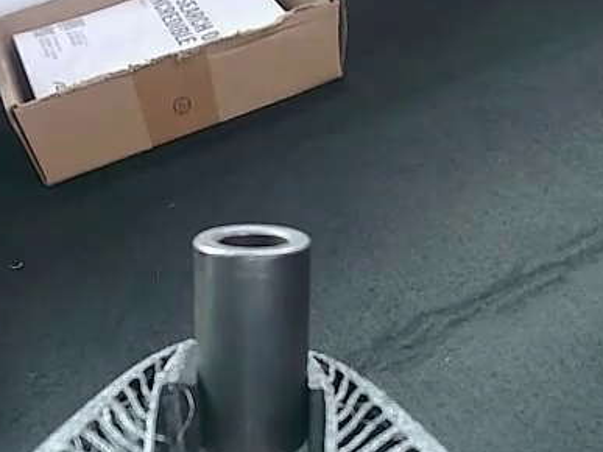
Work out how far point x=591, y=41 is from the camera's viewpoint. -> About 41.2 cm
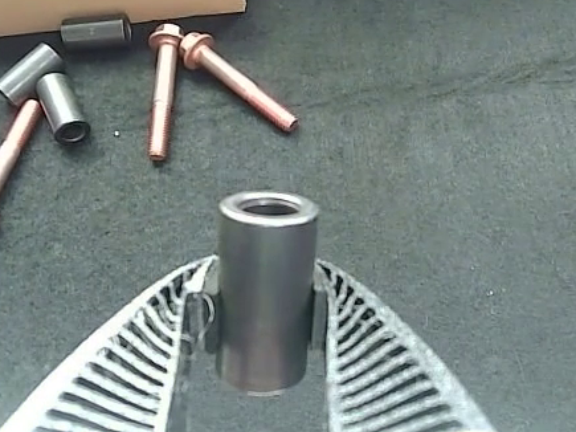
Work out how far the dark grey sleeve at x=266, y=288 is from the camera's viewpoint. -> About 11.8 cm
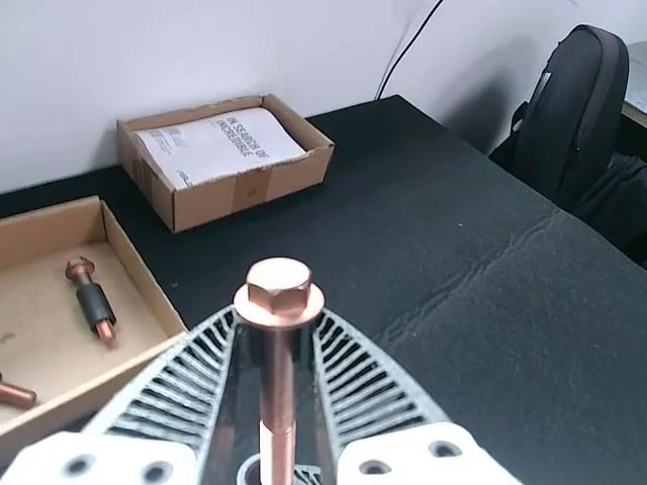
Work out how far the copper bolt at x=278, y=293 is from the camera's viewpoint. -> About 11.1 cm
